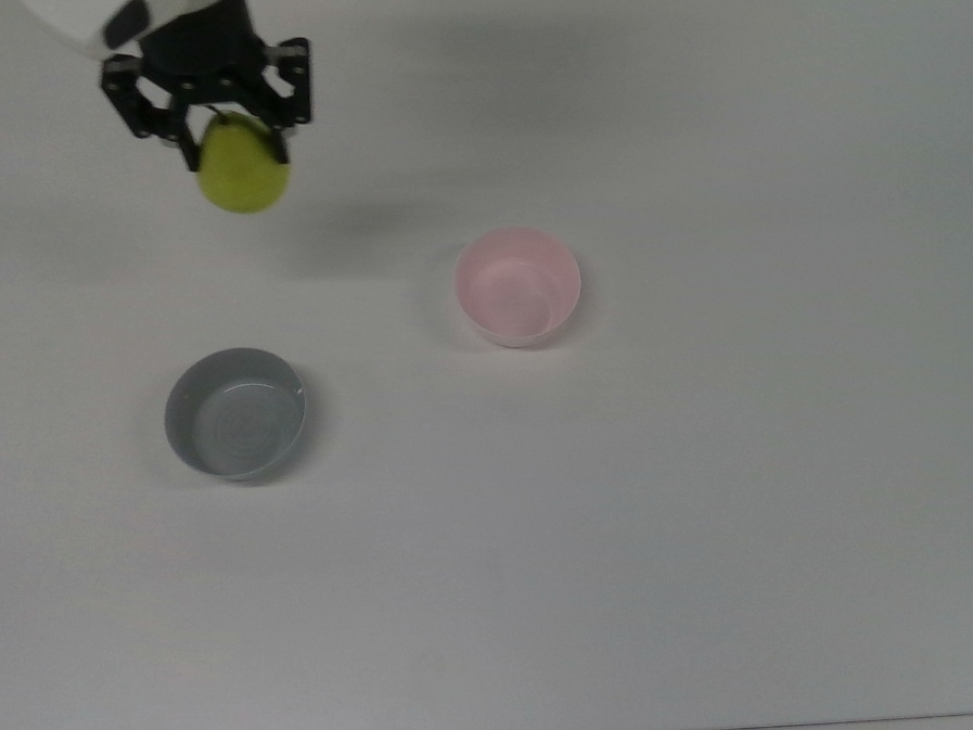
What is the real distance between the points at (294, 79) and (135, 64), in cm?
10.5
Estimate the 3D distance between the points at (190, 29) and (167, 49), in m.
0.02
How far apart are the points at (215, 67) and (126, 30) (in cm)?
7.9
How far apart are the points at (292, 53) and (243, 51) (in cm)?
4.1
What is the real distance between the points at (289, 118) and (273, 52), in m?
0.06
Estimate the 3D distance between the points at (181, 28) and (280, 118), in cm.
12.3
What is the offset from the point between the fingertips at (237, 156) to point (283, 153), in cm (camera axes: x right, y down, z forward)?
3.8, -0.1, -0.6
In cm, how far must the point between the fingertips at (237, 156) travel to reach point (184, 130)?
4.6
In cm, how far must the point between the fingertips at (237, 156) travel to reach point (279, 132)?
4.8
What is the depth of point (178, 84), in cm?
65.2
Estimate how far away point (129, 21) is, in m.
0.55
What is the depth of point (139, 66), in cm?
65.3
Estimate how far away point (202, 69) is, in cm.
62.2
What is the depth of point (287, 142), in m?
0.74
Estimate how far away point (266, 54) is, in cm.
66.3
